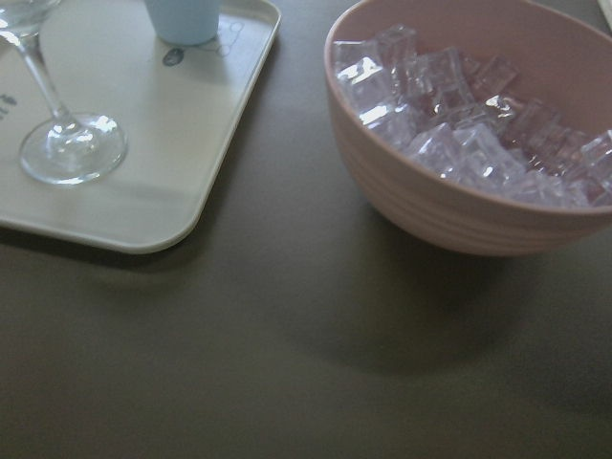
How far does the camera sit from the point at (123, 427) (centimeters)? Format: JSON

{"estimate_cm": 22.3}

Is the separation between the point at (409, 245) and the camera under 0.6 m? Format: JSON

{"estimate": true}

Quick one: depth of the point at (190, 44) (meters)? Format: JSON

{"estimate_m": 0.422}

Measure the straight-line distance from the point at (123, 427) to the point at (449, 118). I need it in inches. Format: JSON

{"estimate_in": 11.3}

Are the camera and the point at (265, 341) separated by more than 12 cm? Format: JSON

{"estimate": true}

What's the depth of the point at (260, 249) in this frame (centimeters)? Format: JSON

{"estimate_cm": 30.6}

